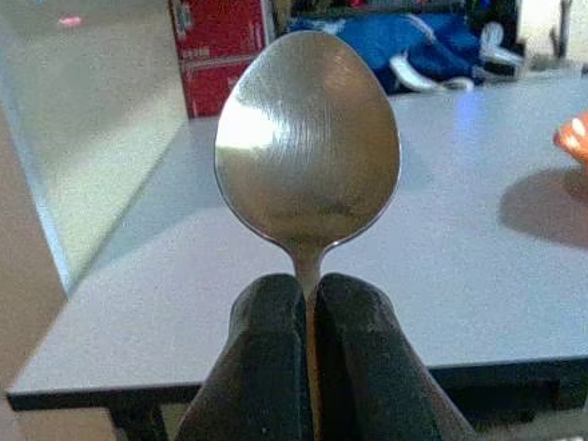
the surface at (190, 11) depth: 89.6 centimeters.
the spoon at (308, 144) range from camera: 12.4 centimeters.
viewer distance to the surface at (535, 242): 41.6 centimeters.
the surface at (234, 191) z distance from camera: 12.4 centimeters.
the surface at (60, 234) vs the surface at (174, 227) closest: The surface at (60, 234).
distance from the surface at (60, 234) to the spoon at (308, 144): 35.8 centimeters.
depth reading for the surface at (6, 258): 41.4 centimeters.
